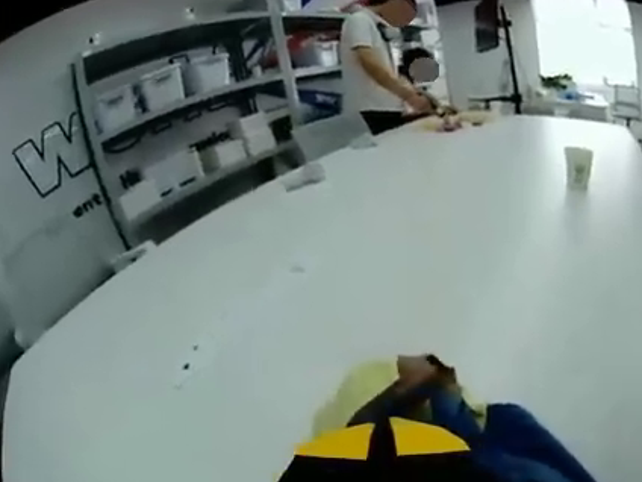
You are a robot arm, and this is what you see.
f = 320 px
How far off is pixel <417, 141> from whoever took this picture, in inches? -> Approx. 46.7 inches.
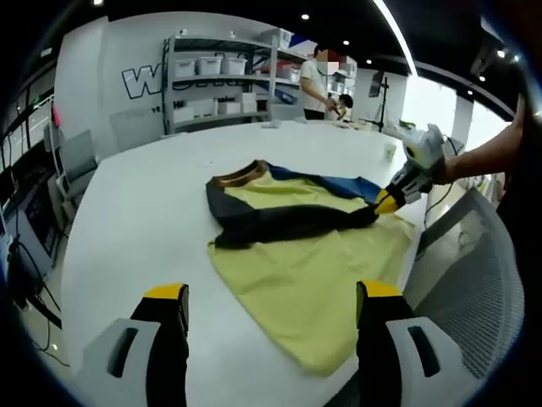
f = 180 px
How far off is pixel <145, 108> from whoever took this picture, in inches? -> Approx. 68.3 inches.
